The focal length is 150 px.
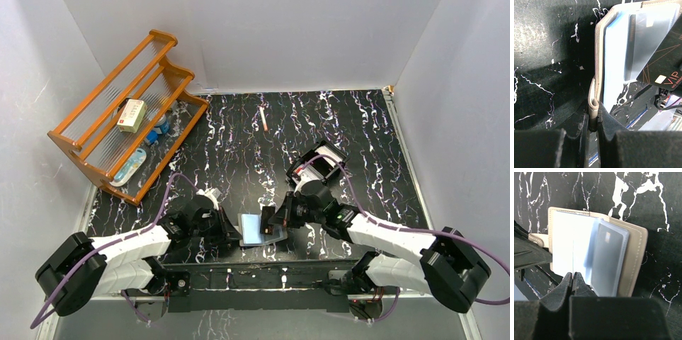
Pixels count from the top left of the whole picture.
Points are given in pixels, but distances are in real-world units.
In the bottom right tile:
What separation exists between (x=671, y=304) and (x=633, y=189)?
0.407ft

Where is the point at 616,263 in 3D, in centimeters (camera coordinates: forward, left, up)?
(14.7, -1.7, -0.7)

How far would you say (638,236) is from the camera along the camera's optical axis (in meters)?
0.125

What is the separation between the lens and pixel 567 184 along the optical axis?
21.9 centimetres

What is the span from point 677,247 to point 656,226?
27 millimetres

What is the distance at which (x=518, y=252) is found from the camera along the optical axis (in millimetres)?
214

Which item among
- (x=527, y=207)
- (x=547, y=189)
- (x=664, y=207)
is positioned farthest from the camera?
(x=527, y=207)

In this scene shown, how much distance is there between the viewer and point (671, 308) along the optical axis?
16.3 cm

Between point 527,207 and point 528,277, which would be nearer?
point 527,207

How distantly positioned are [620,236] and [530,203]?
0.238 meters

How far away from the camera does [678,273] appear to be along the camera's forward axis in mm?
153

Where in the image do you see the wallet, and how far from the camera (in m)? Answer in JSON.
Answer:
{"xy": [566, 241], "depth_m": 0.199}

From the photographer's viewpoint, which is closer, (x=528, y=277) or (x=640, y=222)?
(x=640, y=222)

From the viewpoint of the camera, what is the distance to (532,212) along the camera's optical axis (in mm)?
296

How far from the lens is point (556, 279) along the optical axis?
0.948ft

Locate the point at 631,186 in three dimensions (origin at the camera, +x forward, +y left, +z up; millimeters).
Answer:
(163, -35, 72)

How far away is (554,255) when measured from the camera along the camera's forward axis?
8.42 inches

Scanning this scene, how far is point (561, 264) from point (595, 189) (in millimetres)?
110
